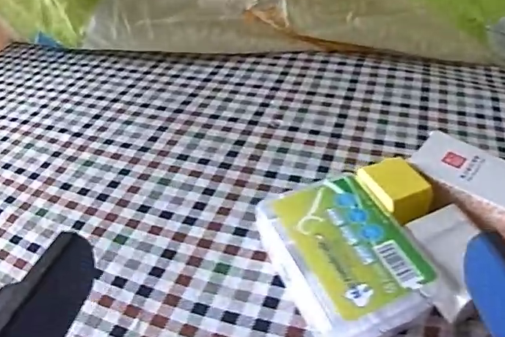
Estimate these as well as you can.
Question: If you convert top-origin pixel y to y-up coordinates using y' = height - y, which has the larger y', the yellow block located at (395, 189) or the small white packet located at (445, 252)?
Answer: The yellow block

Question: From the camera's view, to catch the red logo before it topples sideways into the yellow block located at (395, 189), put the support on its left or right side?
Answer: Left

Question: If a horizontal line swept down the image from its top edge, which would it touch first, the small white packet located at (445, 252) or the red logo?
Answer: The red logo

